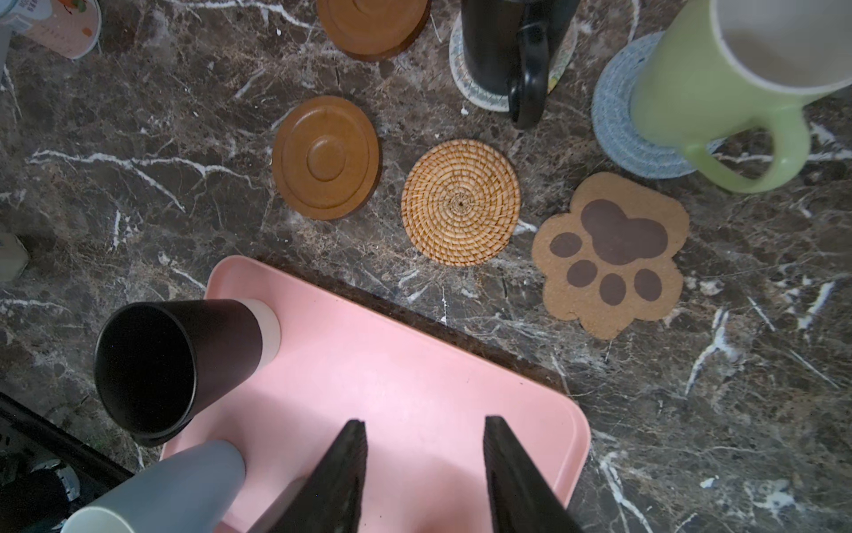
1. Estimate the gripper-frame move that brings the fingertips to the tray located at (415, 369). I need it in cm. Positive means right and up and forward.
[-0.7, -11.8, 14.6]
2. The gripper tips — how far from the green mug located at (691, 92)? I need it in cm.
22.0
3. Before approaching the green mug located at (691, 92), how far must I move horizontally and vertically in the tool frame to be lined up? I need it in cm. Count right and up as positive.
[15.2, 9.3]
